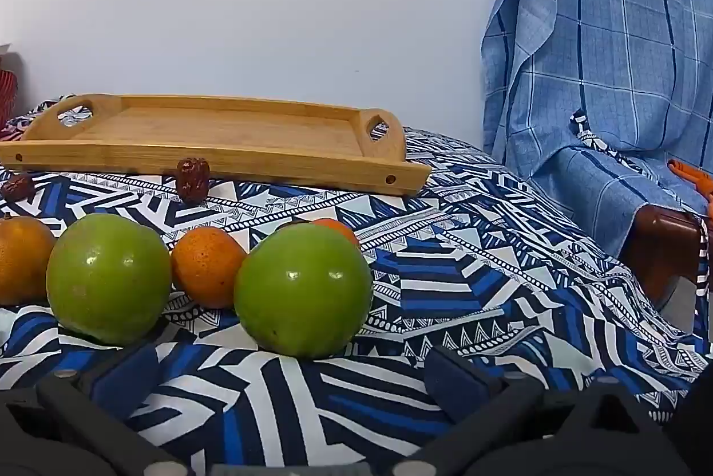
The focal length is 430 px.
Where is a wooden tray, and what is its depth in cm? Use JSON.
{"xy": [349, 160], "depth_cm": 31.6}
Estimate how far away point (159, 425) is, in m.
0.121
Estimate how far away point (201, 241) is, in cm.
19.5
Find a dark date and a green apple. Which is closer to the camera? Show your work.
Dark date: pixel (193, 172), depth ≈ 28.0 cm
Green apple: pixel (304, 286), depth ≈ 15.8 cm
Comparison: 15.8 < 28.0
Closer to the camera: green apple
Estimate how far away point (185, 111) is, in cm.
51.4
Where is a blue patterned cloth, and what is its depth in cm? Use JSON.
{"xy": [616, 12], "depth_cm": 50.8}
